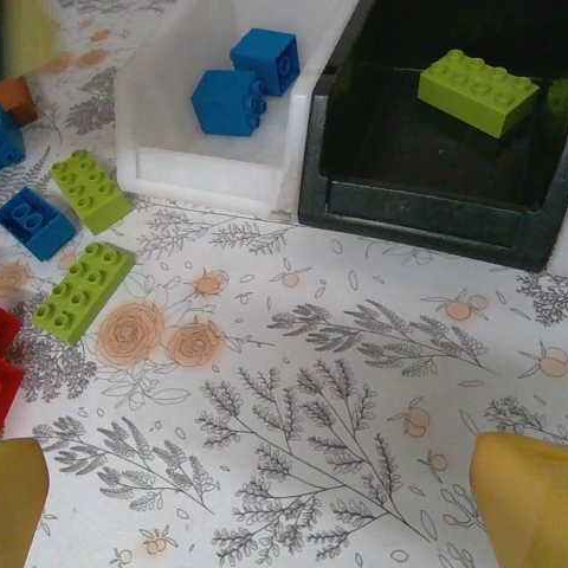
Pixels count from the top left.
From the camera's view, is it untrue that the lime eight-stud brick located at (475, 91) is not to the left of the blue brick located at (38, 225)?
No
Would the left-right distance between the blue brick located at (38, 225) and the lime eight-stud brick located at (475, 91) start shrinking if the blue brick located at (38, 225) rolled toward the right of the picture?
Yes
